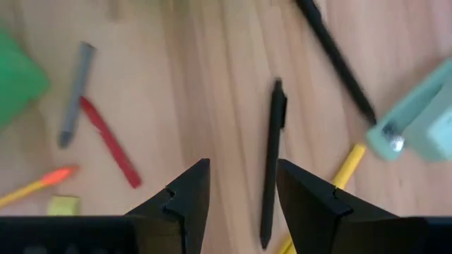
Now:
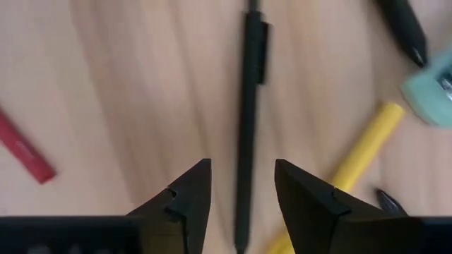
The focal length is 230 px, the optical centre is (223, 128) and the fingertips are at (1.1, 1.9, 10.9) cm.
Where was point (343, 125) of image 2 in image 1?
[330, 157]
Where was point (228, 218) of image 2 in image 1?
[257, 229]
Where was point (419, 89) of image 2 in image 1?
[374, 137]
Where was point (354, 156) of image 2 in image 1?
[337, 177]
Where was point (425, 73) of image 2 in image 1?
[376, 128]
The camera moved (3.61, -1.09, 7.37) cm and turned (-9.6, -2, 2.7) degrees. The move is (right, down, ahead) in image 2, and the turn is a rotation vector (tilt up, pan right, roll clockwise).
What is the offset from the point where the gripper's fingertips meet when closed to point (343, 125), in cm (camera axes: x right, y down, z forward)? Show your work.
Same point in image 1: (330, 157)
Lens distortion: small
Without the rotation = (330, 157) rotated by (9.6, 2, -2.7) degrees = (340, 113)
Shift in y = 113 - 125 = -12 px
Pixels from centre = 113 - 128 = -15 px
Depth = (focal length * move down - pixels from centre * move ahead) / shift = (230 * (-1.09) - (-15) * 7.37) / (-12) = (-250.7 - (-110.55)) / (-12) = -140.15 / (-12) = 11.7 cm
Right of the camera = (x - centre x) * depth / focal length = (343 - 223) * 11.7 / 230 = 6.1 cm
Down from the camera = (y - centre y) * depth / focal length = (125 - 128) * 11.7 / 230 = -0.2 cm
Offset = (right, down, depth) - fingertips = (6.1, -0.2, 11.7) - (1.1, 1.9, 10.9) = (5.0, -2.1, 0.8) cm
Between the fingers? no
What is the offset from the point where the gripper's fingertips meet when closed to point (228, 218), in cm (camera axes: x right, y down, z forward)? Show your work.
Same point in image 1: (257, 229)
Lens distortion: small
Without the rotation = (257, 229) rotated by (9.6, 2, -2.7) degrees = (267, 184)
Shift in x = 267 - 228 = 39 px
Pixels from centre = 267 - 223 = 44 px
Depth = (focal length * move right - pixels from centre * move ahead) / shift = (230 * 3.61 - 44 * 7.37) / 39 = (830.3 - 324.28) / 39 = 506.02 / 39 = 13.0 cm
Right of the camera = (x - centre x) * depth / focal length = (228 - 223) * 13.0 / 230 = 0.3 cm
Down from the camera = (y - centre y) * depth / focal length = (218 - 128) * 13.0 / 230 = 5.1 cm
Offset = (right, down, depth) - fingertips = (0.3, 5.1, 13.0) - (1.1, 1.9, 10.9) = (-0.8, 3.2, 2.1) cm
Between the fingers? no
